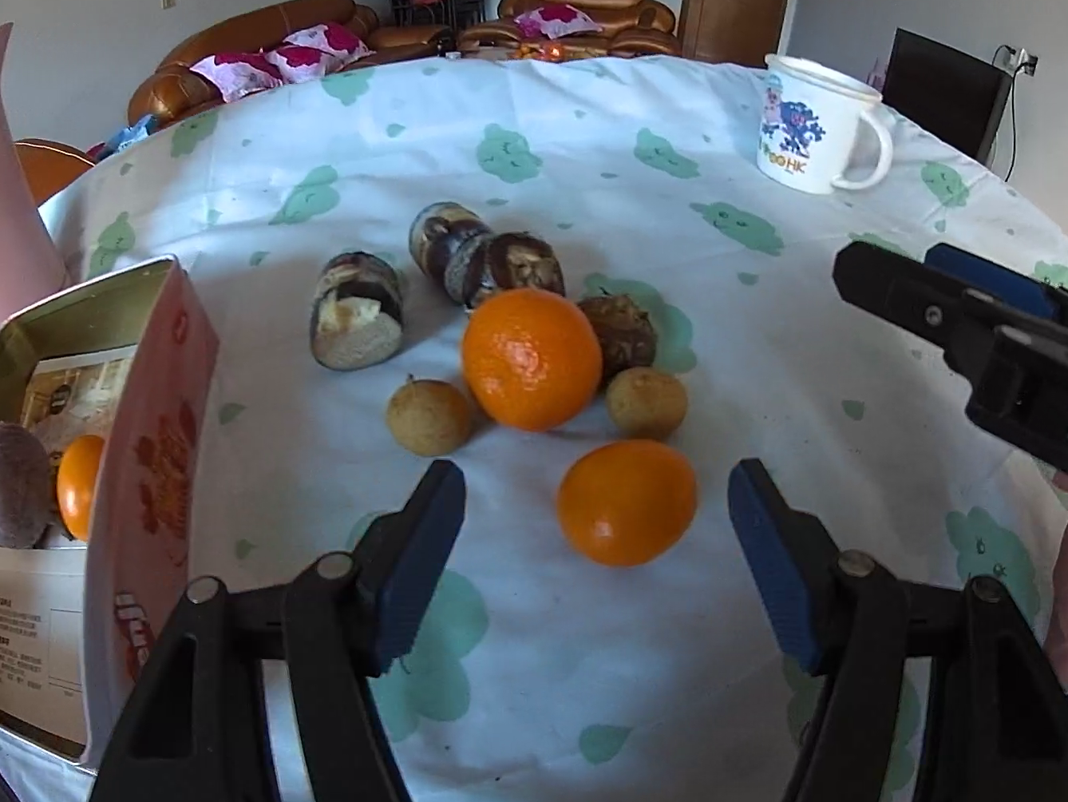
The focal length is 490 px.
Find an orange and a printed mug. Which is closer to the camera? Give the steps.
Orange: at (630, 497), depth ≈ 12.1 cm
Printed mug: at (816, 108), depth ≈ 30.3 cm
Comparison: 12.1 < 30.3
Closer: orange
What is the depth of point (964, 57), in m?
1.04
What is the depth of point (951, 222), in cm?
32.4
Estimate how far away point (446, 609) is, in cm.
11.8
